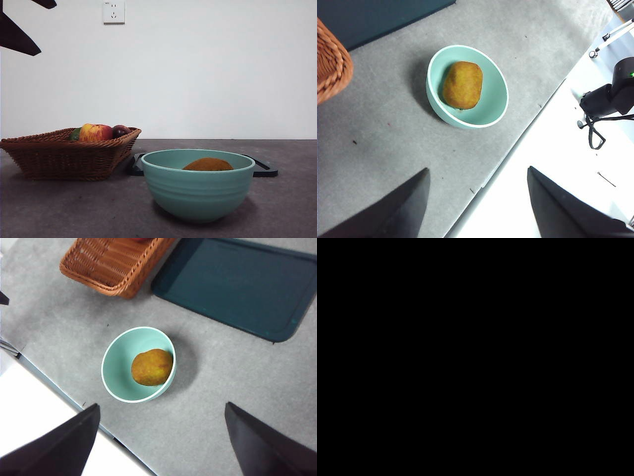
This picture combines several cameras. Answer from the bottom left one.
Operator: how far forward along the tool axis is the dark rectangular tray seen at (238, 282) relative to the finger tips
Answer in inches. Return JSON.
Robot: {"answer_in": 11.8}
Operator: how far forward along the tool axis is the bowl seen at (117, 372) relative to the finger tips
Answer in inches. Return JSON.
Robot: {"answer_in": 9.2}
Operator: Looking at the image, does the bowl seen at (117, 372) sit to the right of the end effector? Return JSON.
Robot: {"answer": false}
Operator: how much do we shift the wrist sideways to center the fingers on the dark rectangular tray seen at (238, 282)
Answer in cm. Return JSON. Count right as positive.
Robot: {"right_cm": 13.0}
